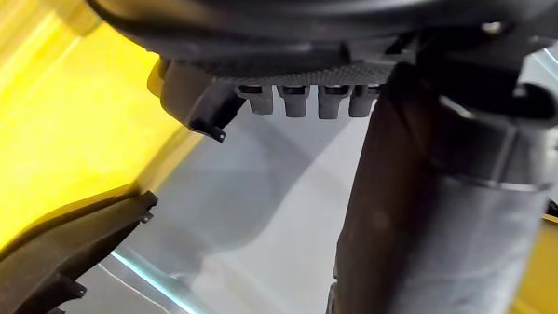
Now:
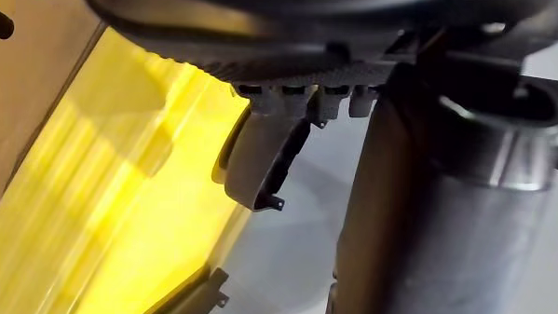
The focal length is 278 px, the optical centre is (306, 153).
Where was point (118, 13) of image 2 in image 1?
on the gripper
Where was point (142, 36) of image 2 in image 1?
on the gripper
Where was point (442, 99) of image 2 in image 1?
on the gripper
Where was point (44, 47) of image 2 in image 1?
out of view
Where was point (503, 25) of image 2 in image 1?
on the gripper
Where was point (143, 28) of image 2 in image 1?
on the gripper
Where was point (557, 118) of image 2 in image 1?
on the gripper
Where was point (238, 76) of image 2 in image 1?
on the gripper
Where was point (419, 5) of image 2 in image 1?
on the gripper
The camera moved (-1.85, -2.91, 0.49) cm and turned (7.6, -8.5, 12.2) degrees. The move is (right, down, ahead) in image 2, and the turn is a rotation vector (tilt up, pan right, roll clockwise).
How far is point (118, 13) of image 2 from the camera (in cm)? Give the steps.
Match in image 1: it moves with the camera, so can't triangulate
Depth by eye ≈ 5.1 cm
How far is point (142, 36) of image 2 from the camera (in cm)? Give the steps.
Match in image 1: it moves with the camera, so can't triangulate
Depth by eye ≈ 5.5 cm
